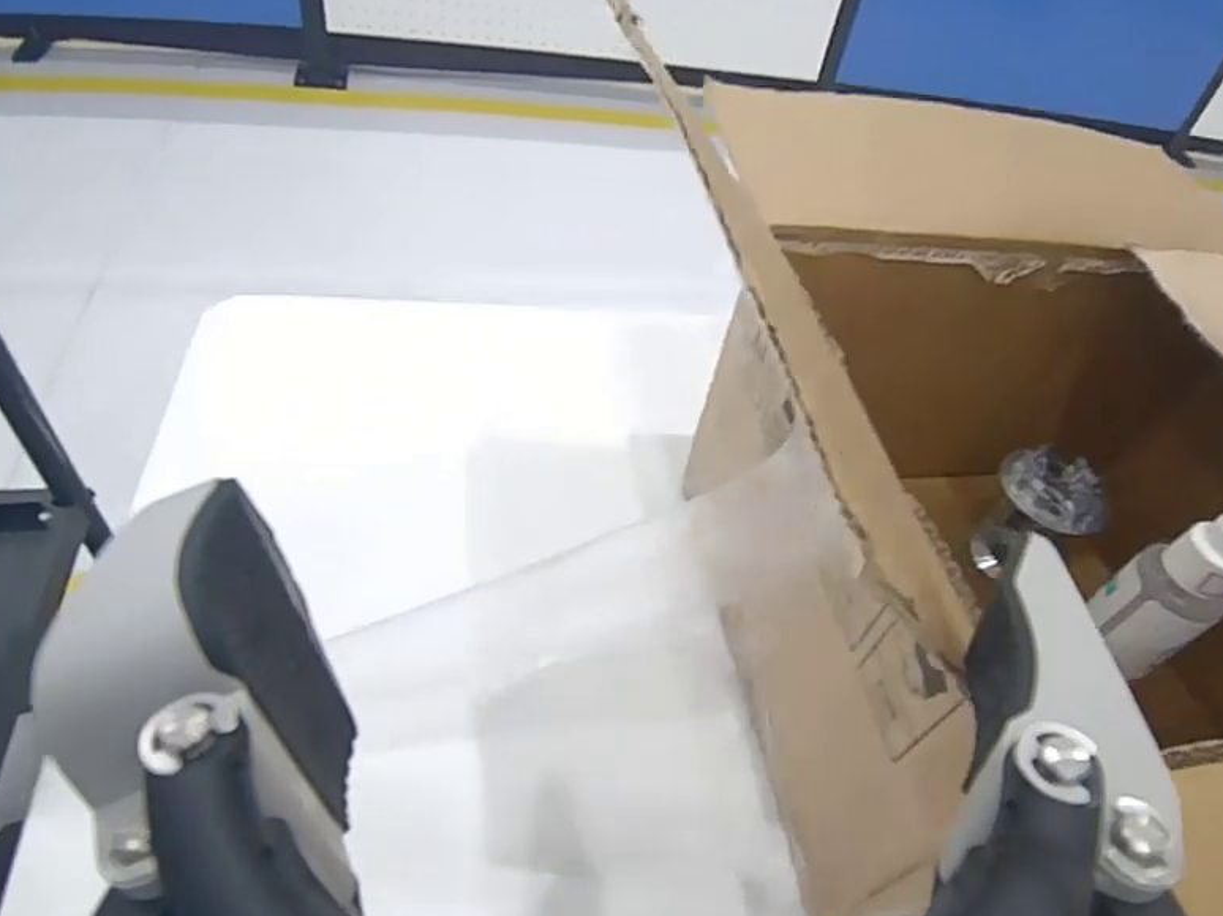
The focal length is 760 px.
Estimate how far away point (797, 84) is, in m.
2.408
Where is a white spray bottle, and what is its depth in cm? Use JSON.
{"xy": [1184, 575], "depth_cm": 29.2}
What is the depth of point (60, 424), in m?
1.178
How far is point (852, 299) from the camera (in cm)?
33.6
